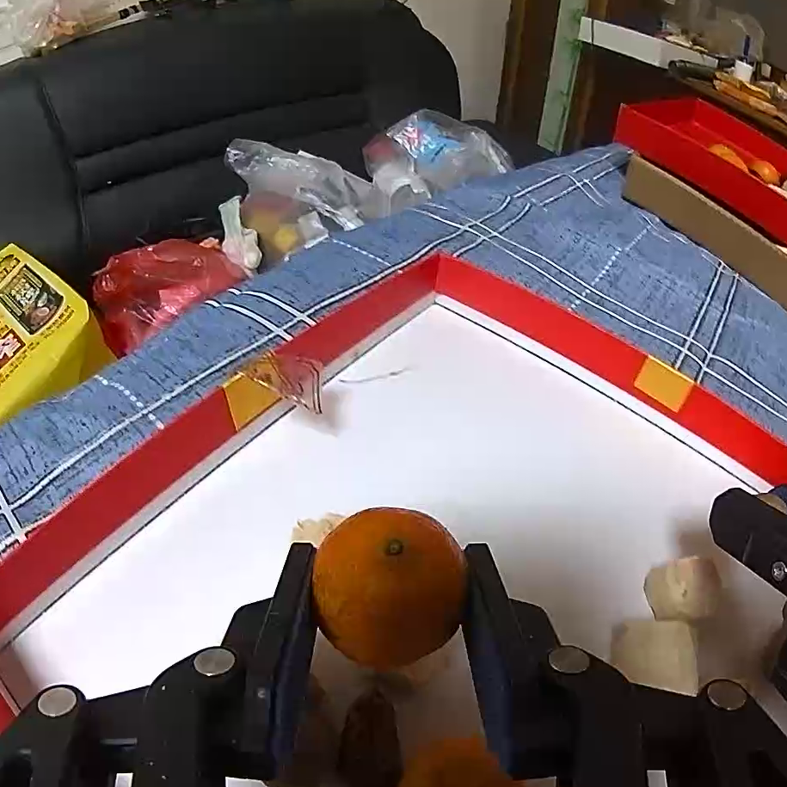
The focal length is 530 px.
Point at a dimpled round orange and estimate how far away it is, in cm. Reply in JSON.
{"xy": [389, 594], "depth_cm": 9.6}
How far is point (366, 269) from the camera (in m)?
0.283
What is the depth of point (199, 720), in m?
0.063
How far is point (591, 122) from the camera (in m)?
1.010
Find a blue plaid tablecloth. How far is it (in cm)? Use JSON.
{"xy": [547, 238], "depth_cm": 32.9}
